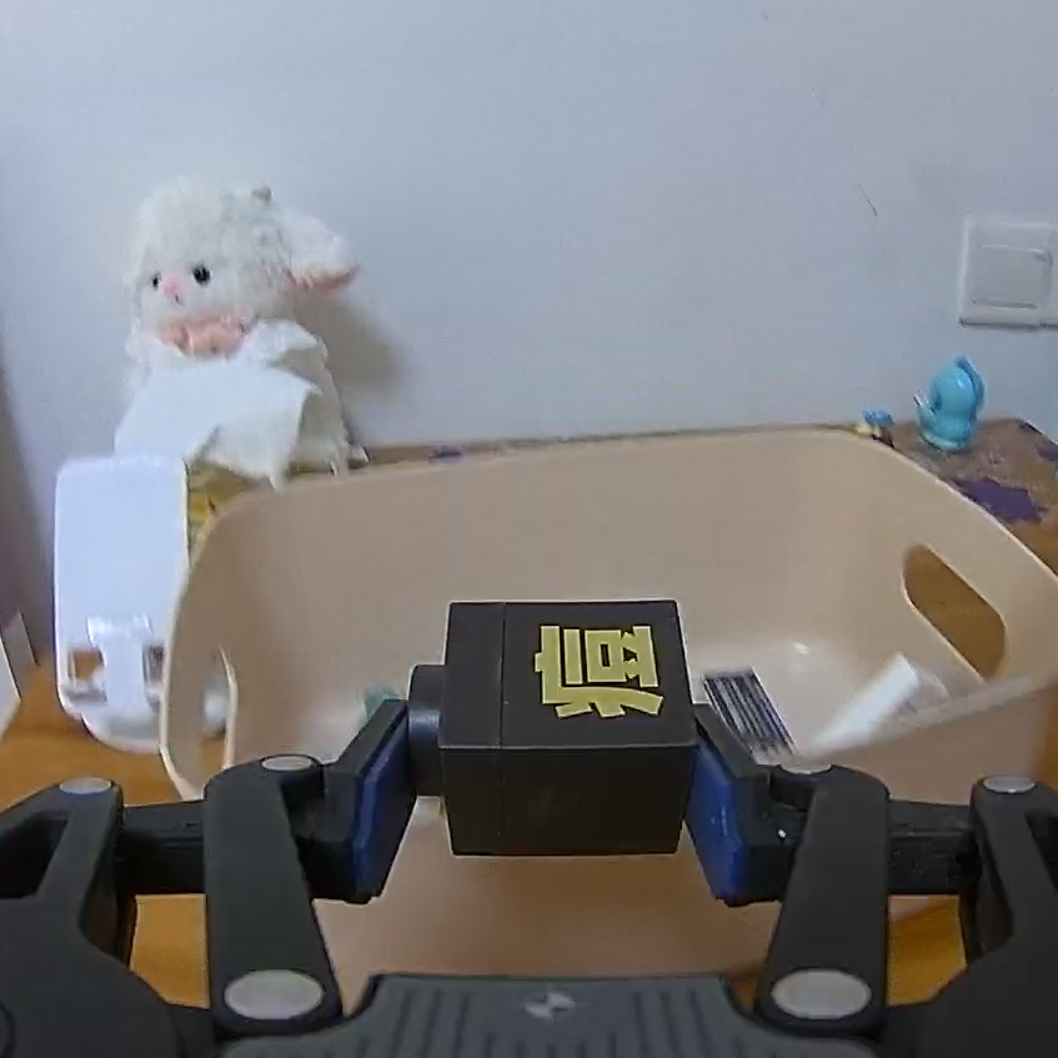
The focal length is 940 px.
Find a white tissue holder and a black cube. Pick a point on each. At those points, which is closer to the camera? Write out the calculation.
White tissue holder: pixel (109, 583), depth ≈ 38.9 cm
Black cube: pixel (567, 723), depth ≈ 13.4 cm
Comparison: 13.4 < 38.9
Answer: black cube
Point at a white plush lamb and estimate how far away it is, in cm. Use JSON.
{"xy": [229, 310], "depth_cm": 56.0}
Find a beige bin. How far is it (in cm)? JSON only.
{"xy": [1022, 583], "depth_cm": 31.7}
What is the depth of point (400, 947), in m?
0.24
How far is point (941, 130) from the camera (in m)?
0.66
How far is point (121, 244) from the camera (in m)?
0.64
